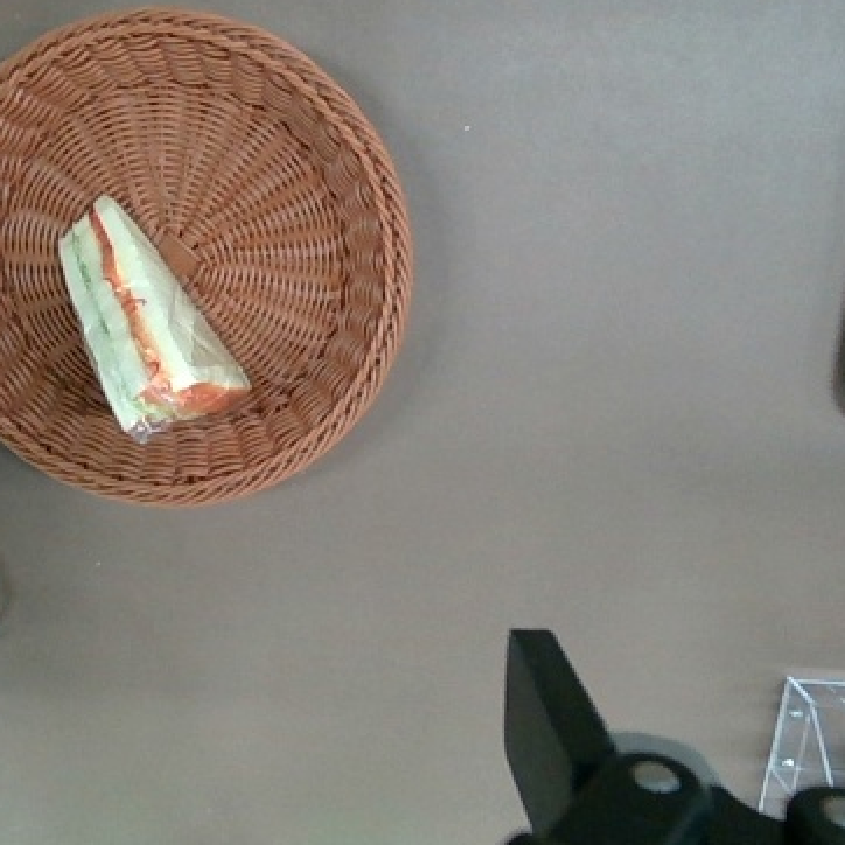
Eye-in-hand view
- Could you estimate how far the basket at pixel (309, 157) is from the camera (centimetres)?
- 55.3 centimetres
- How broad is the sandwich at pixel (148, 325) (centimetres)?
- 7.0 centimetres
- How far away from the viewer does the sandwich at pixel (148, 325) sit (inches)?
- 19.4 inches
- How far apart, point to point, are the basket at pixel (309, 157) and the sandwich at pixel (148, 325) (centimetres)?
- 14.9 centimetres
